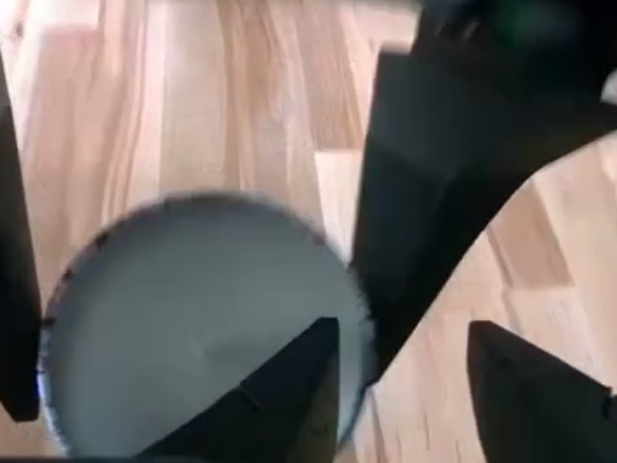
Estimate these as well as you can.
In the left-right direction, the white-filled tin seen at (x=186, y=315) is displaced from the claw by 4 centimeters to the left.
